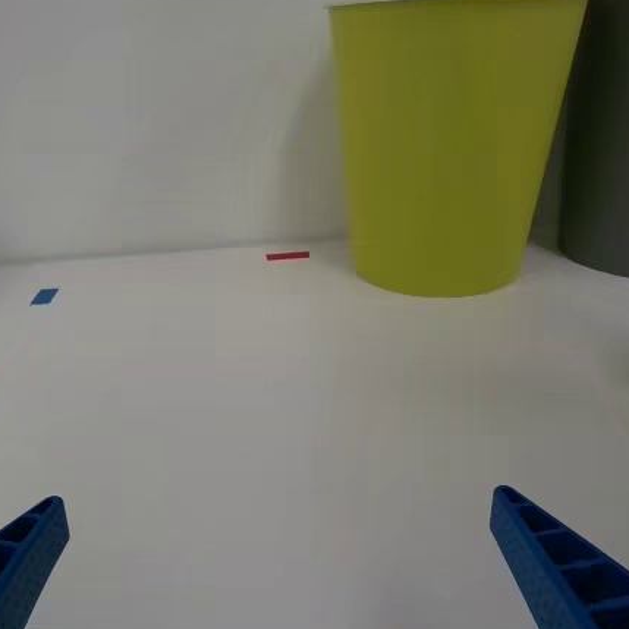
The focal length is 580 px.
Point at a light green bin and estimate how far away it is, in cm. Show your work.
Pixel: (450, 144)
Edges: (343, 155), (554, 138)
Apparent size = √((554 − 343)² + (155 − 138)²) = 212 px
Real size ≈ 17.2 cm
Depth = focal length × real size / apparent size = 580 × 17.2 / 212 = 47.1 cm
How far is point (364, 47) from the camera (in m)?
0.427
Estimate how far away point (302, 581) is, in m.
0.259
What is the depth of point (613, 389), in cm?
37.0
